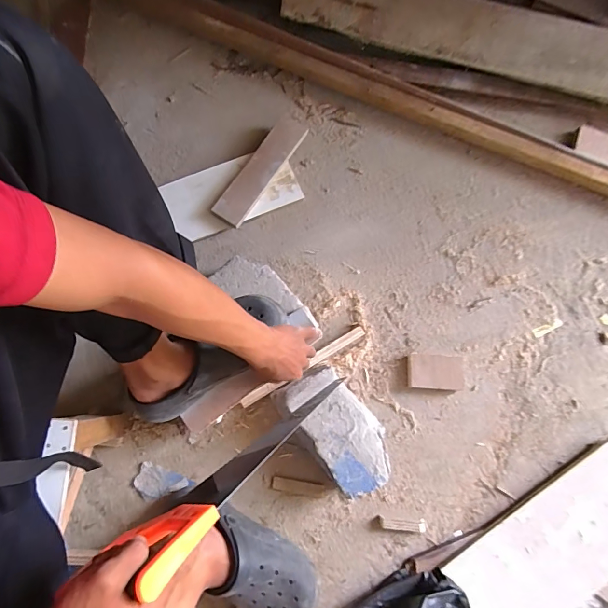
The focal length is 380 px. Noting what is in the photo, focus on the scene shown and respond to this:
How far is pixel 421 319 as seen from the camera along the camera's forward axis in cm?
77.9

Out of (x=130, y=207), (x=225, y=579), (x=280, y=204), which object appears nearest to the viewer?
(x=130, y=207)

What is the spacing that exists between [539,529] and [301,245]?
2.116ft

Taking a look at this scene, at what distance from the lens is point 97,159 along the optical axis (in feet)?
0.93

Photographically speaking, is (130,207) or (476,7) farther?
(476,7)

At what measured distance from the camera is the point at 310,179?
813mm

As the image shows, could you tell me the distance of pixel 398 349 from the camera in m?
0.76

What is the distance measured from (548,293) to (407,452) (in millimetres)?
427

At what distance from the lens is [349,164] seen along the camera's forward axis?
83.3cm

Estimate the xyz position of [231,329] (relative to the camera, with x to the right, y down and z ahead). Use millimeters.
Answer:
(-81, 27, 409)

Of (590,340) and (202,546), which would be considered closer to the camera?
(202,546)

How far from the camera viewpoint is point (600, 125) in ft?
2.97

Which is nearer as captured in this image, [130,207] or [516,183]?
[130,207]

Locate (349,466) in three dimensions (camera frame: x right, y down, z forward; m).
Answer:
(0.069, 0.264, 0.634)

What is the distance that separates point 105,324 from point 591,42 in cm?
110.3

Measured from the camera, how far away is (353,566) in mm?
678

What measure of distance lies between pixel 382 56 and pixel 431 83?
0.12m

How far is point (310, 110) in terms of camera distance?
33.33 inches

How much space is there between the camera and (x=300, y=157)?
814 mm

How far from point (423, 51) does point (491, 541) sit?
96.2 centimetres

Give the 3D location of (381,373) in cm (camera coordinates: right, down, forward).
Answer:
(14.2, 13.1, 74.8)

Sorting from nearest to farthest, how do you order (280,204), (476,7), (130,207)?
(130,207)
(280,204)
(476,7)

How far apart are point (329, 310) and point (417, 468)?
325 millimetres
